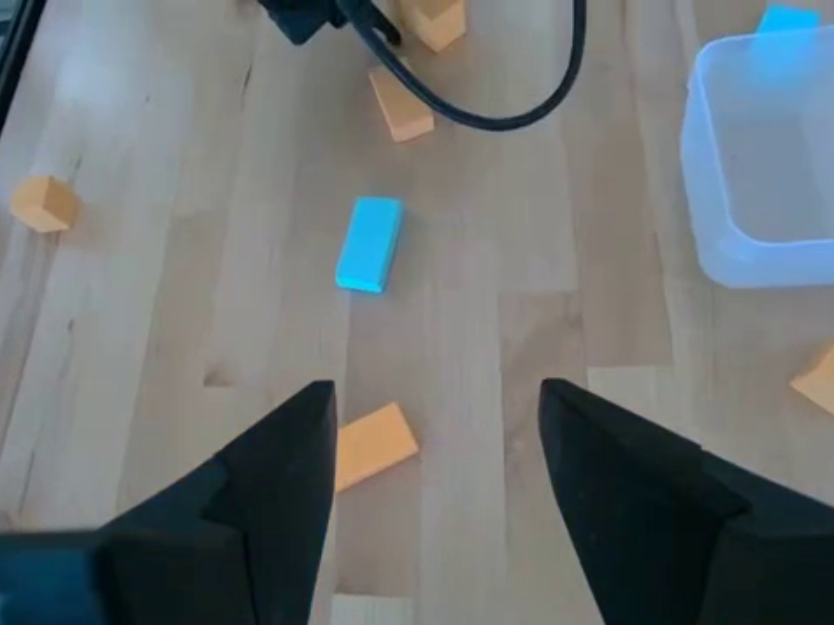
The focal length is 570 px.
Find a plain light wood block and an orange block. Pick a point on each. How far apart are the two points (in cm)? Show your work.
Plain light wood block: pixel (353, 606), depth ≈ 30.6 cm
Orange block: pixel (378, 445), depth ≈ 32.2 cm
Offset in the image plane ≈ 8.5 cm
Depth offset = 32.2 - 30.6 = 1.6 cm
Straight-line distance = √(offset in the image plane² + depth offset²) = √(8.5² + 1.6²) = 8.6 cm
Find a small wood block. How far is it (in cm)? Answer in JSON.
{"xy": [409, 116], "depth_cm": 40.5}
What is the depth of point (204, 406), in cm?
36.6
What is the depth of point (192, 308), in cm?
39.4
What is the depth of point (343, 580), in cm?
31.2
